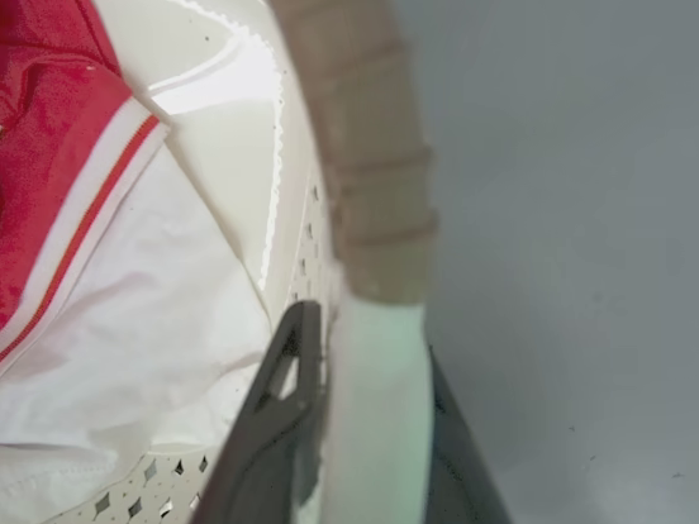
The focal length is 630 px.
Operator: From the camera, how far is the spot at (x=218, y=76) in centimetres?
Robot: 24.1 cm
Operator: At what distance from the camera does the spot at (x=626, y=270) appear in centimetres?
Robot: 47.6 cm
Operator: Quick one: depth of the spot at (x=565, y=362) in centimetres?
Robot: 50.3 cm
